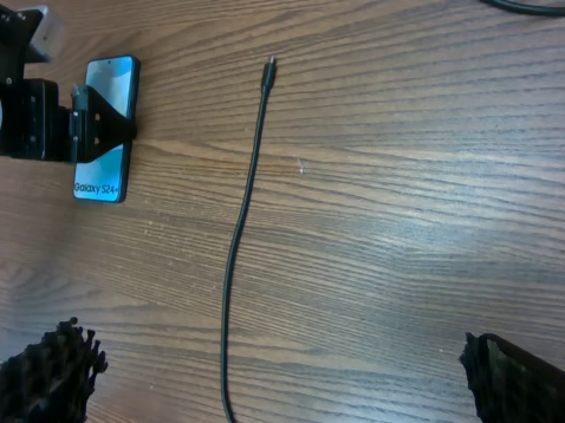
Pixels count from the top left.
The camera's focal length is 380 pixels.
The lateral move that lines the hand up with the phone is 20 cm left.
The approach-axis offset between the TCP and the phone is 31 cm.
